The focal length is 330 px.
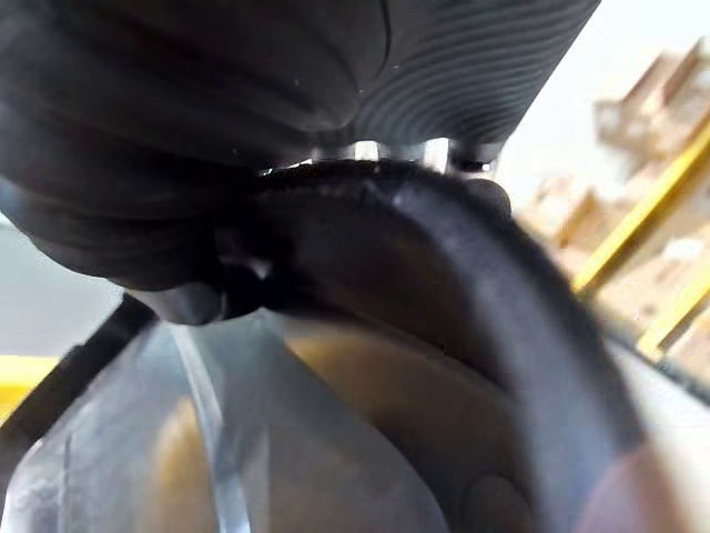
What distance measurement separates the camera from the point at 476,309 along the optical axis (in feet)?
0.200

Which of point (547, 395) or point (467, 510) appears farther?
point (467, 510)

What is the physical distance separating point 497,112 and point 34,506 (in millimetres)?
134

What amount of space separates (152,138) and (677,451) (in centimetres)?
11.0

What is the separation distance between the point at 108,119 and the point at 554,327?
0.229 ft

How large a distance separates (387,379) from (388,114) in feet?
0.188

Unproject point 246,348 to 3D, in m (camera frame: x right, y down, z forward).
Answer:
(-0.023, 0.016, 0.078)

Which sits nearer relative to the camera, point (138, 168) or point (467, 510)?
point (138, 168)

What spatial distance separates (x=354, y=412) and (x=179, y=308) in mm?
44

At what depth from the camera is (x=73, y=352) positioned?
0.088 metres

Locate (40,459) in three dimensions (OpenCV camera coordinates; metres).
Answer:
(-0.069, 0.041, 0.075)

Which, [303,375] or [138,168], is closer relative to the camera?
[138,168]

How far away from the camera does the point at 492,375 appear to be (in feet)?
0.201

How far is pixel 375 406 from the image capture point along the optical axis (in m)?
0.071

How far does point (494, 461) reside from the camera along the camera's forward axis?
0.200 ft

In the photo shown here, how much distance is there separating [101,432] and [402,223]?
82 mm

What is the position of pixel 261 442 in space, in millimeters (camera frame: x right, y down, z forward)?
(-16, 32, 66)

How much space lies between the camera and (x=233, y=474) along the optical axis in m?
0.064

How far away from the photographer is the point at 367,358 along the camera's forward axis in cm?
7.5

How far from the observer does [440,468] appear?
0.066 m

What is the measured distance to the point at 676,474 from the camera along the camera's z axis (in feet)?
0.210
